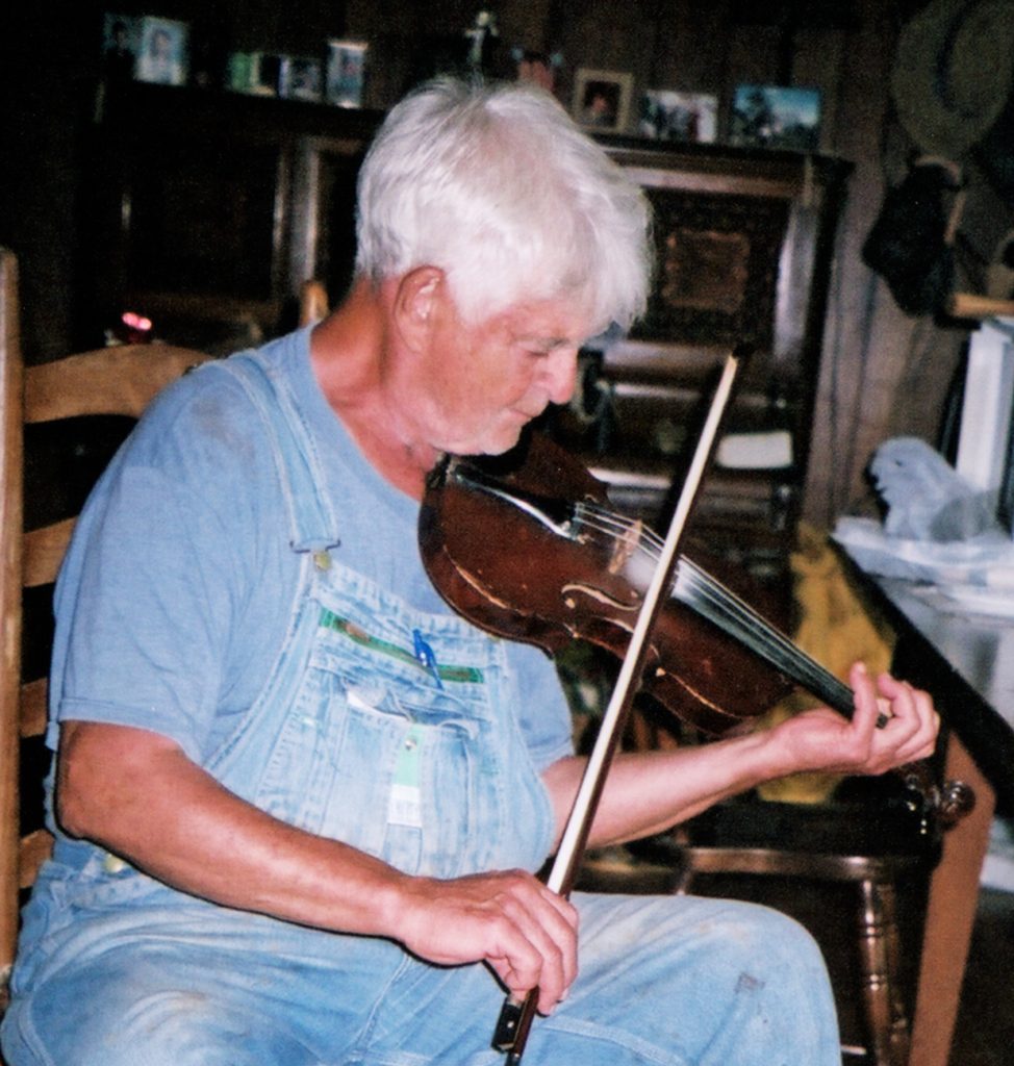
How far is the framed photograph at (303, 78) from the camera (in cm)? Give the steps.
Opposite edges: (301, 57), (301, 100)
True span ≈ 12.4 cm
Span in the image = 100 - 57 = 43 px
Focal length ≈ 1230 px
Distance = focal length × true span / span in the image = 1230 × 12.4 / 43 = 354.7 cm
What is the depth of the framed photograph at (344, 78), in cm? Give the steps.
Opposite edges: (350, 40), (343, 107)
True span ≈ 19.2 cm
Span in the image = √((350 - 343)² + (107 - 40)²) = 67 px
Distance = focal length × true span / span in the image = 1230 × 19.2 / 67 = 352.5 cm
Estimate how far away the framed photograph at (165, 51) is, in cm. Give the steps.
Opposite edges: (161, 17), (161, 85)
True span ≈ 18.6 cm
Span in the image = 85 - 17 = 68 px
Distance = focal length × true span / span in the image = 1230 × 18.6 / 68 = 336.4 cm
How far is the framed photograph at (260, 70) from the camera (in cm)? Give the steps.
Opposite edges: (227, 74), (285, 74)
True span ≈ 16.2 cm
Span in the image = 285 - 227 = 58 px
Distance = focal length × true span / span in the image = 1230 × 16.2 / 58 = 343.6 cm
